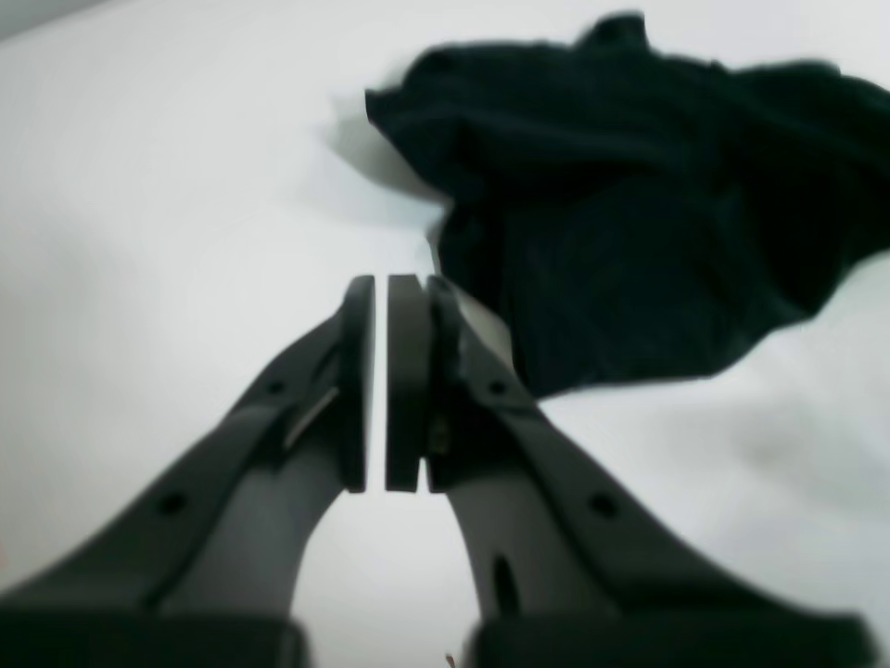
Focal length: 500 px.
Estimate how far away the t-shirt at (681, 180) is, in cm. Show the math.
Physical size ≈ 21.6 cm
Edges: (658, 53), (717, 372)
Size in pixels = √((717 − 658)² + (372 − 53)²) = 324 px
Depth = focal length × physical size / size in pixels = 500 × 21.6 / 324 = 33.3 cm
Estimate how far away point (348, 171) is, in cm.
35.2
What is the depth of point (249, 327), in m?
0.33
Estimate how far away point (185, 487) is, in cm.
6.5
